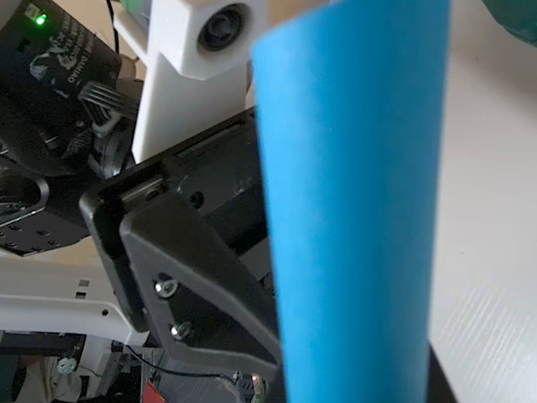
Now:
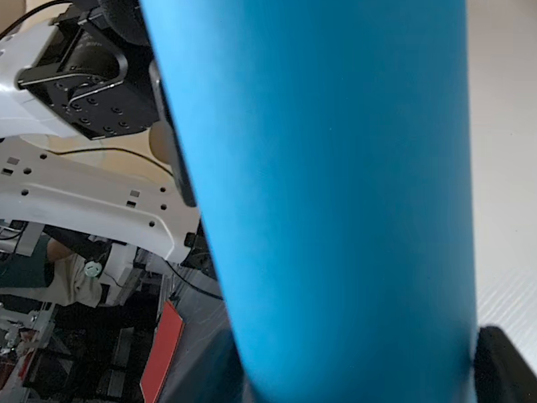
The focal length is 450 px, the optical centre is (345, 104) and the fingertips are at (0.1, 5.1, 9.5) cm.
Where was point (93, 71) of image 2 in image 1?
[13, 199]
